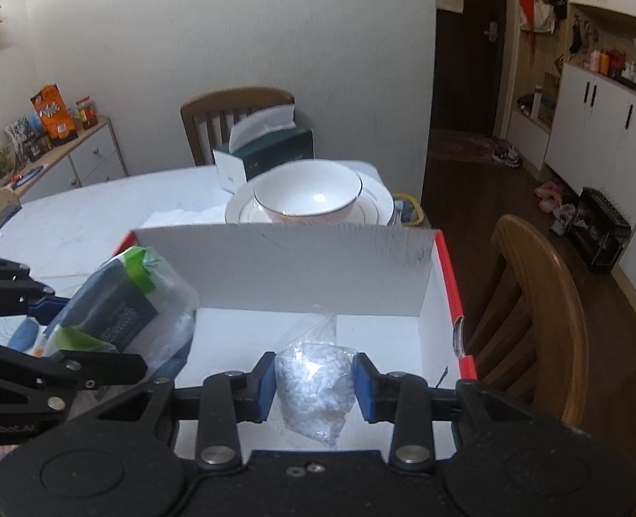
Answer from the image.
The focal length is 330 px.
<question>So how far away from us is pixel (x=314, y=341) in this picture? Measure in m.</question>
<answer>0.136 metres</answer>
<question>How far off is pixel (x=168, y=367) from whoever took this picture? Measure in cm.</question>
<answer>16.1 centimetres</answer>
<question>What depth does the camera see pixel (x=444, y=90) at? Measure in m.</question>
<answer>2.398 metres</answer>
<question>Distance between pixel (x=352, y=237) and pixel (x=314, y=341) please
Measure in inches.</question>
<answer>5.6 inches</answer>
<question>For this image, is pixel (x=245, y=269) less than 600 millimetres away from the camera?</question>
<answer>Yep</answer>
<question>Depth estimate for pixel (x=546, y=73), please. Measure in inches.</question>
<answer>69.2 inches</answer>
